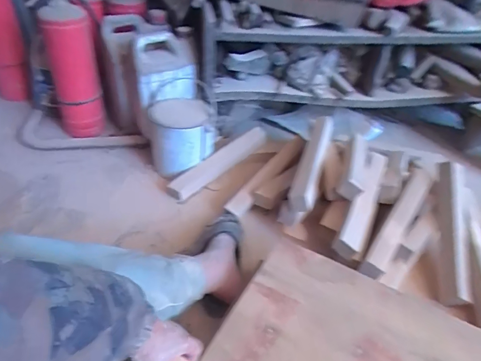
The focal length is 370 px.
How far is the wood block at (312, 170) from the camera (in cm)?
94.6
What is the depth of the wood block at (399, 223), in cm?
83.4
